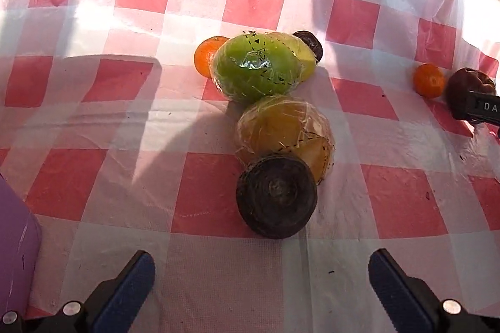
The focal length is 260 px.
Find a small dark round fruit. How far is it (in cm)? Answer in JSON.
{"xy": [276, 193], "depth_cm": 11.8}
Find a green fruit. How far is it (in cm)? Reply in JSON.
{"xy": [253, 66], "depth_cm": 15.1}
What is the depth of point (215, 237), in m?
0.128
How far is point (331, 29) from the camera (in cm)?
23.5
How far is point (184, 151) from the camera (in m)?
0.160
